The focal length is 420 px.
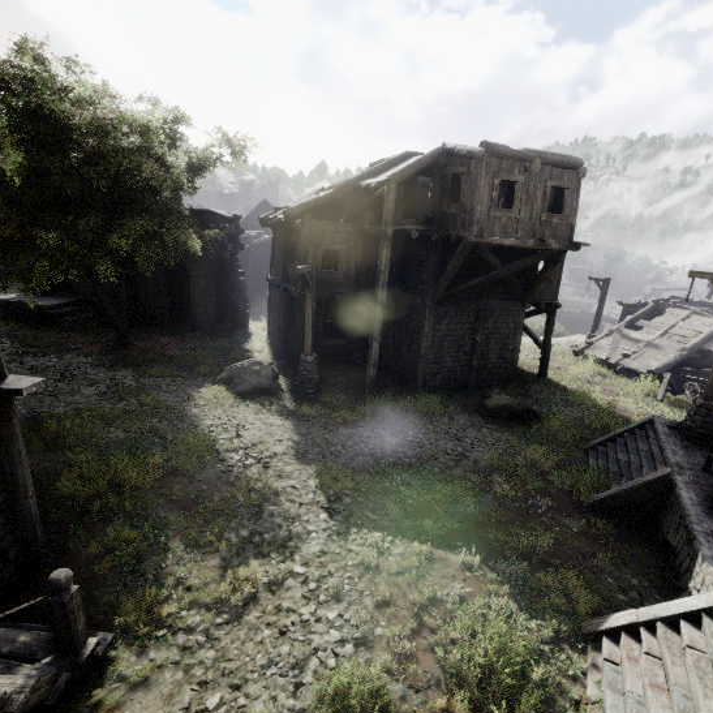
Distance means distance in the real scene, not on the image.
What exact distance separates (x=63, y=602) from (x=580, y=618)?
8.46m

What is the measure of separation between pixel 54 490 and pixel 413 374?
12955 millimetres

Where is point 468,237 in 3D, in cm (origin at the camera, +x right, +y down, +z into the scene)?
(389, -409, 1433)

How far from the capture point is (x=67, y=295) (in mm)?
24439

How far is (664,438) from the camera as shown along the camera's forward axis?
11.4 metres

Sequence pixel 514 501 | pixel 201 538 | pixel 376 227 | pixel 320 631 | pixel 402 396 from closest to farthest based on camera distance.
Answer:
pixel 320 631
pixel 201 538
pixel 514 501
pixel 376 227
pixel 402 396

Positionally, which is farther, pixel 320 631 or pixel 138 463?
pixel 138 463

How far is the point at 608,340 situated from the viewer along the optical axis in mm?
24706

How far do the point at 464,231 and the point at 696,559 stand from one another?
1144 cm

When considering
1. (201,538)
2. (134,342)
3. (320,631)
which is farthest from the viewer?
(134,342)

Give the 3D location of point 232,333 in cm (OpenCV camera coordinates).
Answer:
(-732, -139, 2521)

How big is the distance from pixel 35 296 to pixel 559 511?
27.7 metres

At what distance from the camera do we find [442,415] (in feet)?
52.3

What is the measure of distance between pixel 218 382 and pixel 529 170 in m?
13.6

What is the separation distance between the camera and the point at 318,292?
708 inches

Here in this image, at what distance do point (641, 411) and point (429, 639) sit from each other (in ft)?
51.3

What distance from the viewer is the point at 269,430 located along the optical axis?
13.3 m

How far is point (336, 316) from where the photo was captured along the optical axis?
2381 centimetres

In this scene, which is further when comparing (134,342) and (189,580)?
(134,342)

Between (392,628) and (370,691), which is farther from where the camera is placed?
(392,628)

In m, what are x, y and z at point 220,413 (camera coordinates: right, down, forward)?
(-4.46, 1.90, 13.99)

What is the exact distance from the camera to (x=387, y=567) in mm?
8555

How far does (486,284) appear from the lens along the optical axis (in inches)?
699
